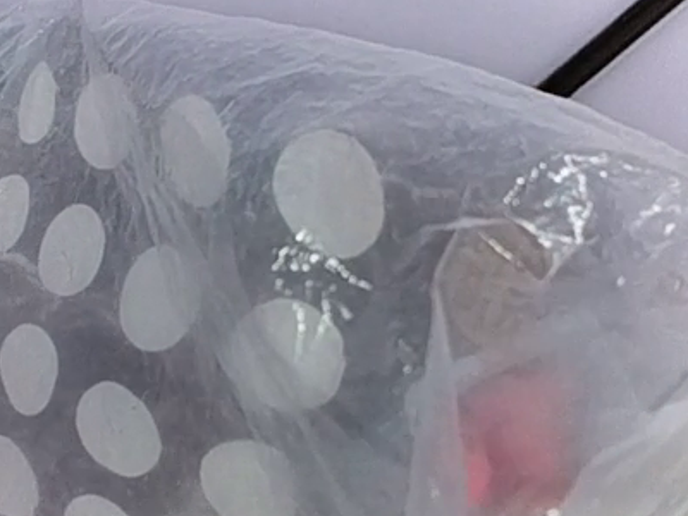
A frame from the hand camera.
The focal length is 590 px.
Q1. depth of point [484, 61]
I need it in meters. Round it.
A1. About 0.66 m.

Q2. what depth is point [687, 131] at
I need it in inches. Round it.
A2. 25 in, roughly.

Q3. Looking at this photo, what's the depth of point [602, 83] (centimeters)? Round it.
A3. Close to 73 cm.

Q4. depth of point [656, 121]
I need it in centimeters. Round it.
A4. 67 cm.

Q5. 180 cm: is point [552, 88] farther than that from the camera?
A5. no

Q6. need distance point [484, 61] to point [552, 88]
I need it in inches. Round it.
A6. 6 in

